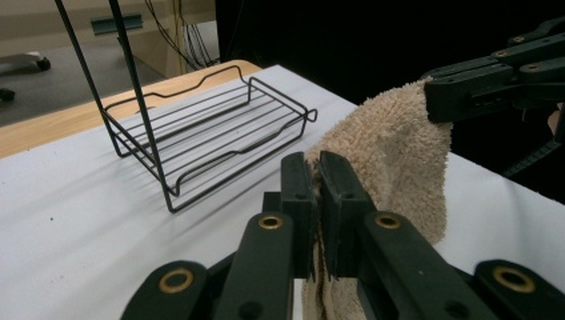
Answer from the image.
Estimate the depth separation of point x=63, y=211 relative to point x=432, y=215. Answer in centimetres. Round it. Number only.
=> 10
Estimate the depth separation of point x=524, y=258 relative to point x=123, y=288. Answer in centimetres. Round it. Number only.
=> 6
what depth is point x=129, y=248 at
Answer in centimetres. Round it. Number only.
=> 25
